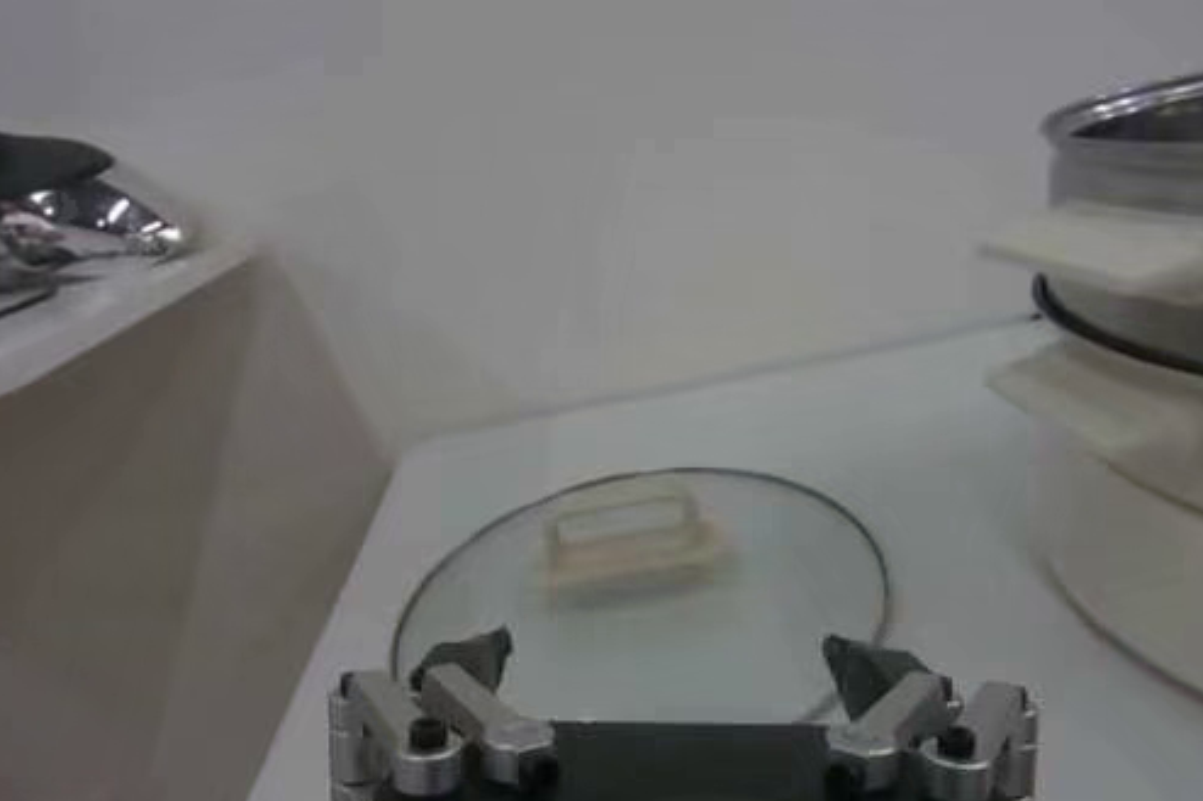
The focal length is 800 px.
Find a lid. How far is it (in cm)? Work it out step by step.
Position in the image: (670, 580)
Opposite edges: (419, 588), (886, 599)
Span in the image = √((886 − 419)² + (599 − 588)²) = 467 px
Physical span ≈ 28.2 cm
Depth = focal length × physical span ÷ span in the image = 800 × 28.2 ÷ 467 = 48.3 cm
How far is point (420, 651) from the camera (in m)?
0.452
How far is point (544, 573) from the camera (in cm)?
44.4
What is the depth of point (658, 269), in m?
0.682
